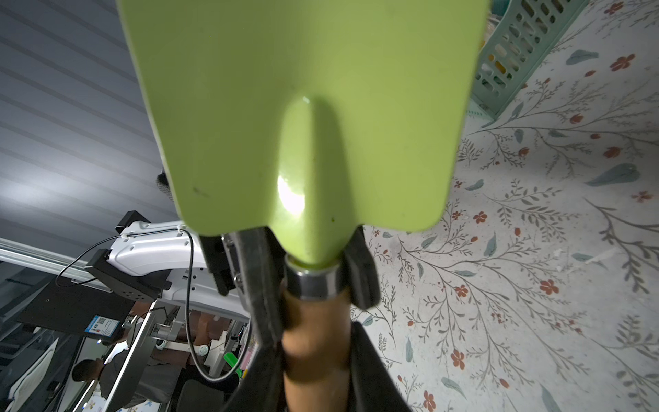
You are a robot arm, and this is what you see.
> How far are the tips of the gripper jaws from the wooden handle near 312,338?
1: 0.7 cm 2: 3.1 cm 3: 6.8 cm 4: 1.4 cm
2
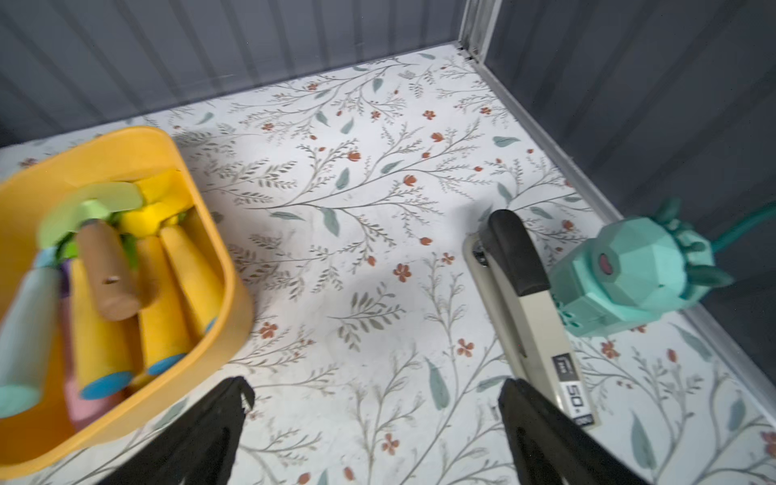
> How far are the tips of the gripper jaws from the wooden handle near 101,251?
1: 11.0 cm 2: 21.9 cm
2
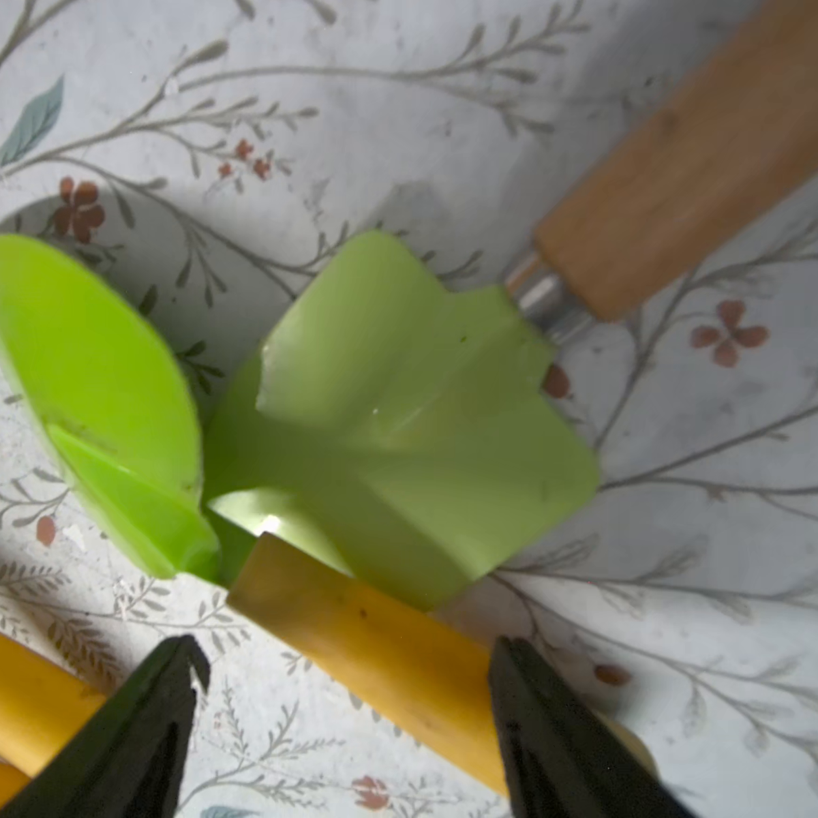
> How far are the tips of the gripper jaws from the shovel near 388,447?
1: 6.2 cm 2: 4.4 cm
2
